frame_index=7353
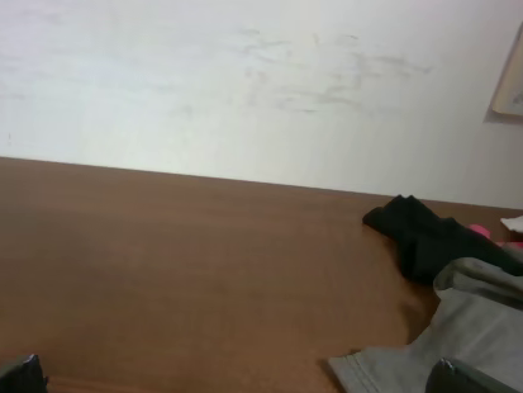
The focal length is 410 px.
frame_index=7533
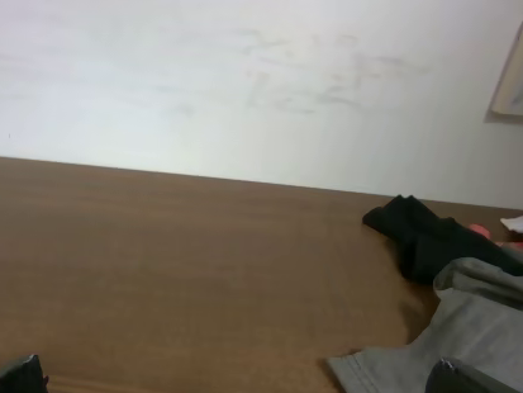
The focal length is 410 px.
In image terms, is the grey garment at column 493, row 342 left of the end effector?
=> No
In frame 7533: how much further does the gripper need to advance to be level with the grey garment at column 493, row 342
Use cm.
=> About 16.9 cm
